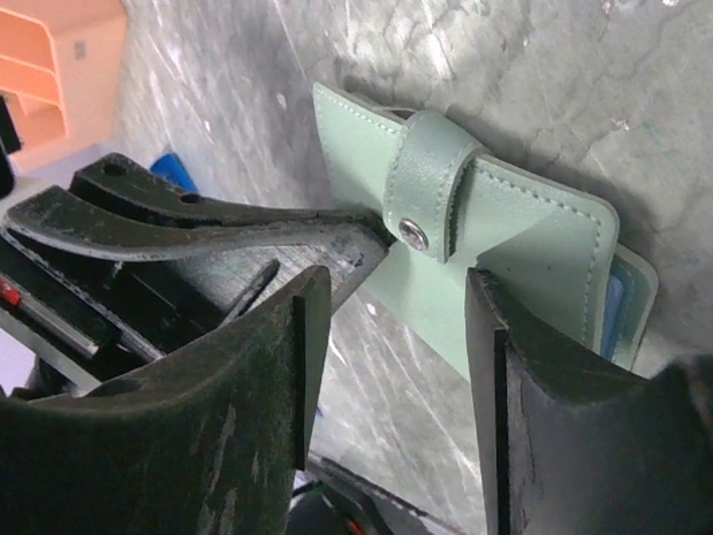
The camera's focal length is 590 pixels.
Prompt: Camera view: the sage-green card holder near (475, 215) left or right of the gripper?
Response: Right

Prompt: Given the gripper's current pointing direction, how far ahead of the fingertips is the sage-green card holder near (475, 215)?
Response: 0.6 centimeters

